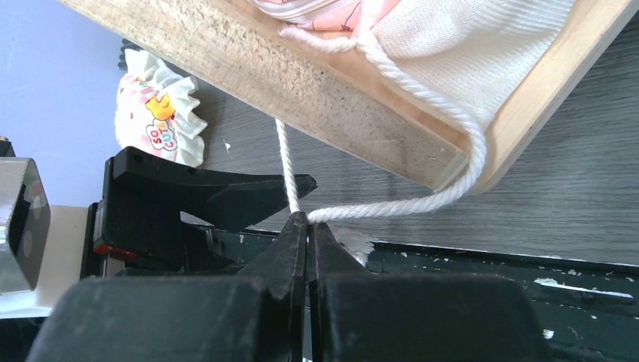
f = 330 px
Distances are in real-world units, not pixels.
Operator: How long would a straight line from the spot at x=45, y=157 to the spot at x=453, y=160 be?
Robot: 69.5 cm.
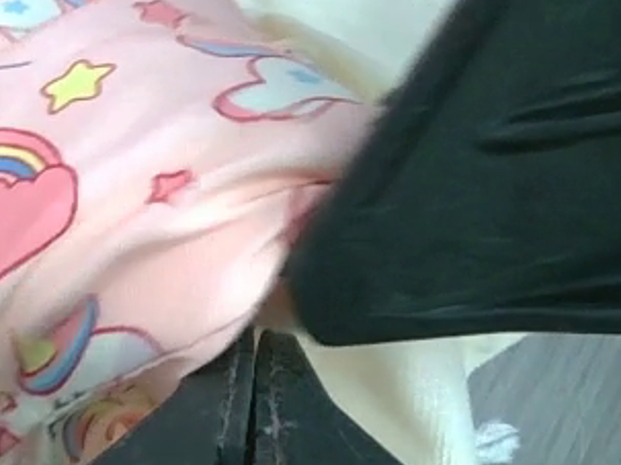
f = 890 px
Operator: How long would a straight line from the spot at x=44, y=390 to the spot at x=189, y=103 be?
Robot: 4.5 cm.
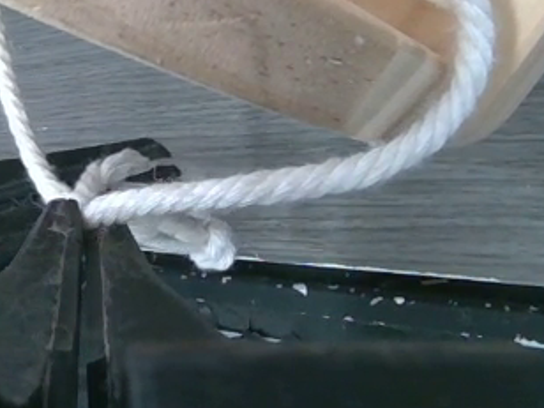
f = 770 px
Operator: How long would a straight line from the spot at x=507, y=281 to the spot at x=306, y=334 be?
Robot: 6.2 cm.
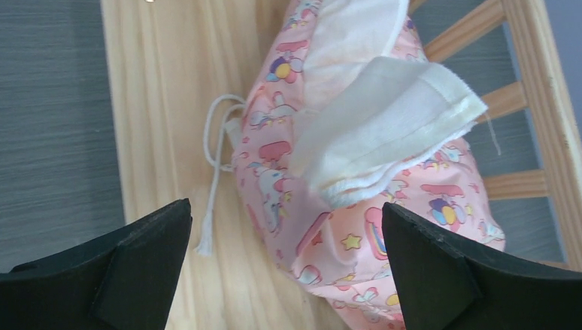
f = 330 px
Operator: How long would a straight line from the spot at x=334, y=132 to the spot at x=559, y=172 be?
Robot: 24.4 cm.
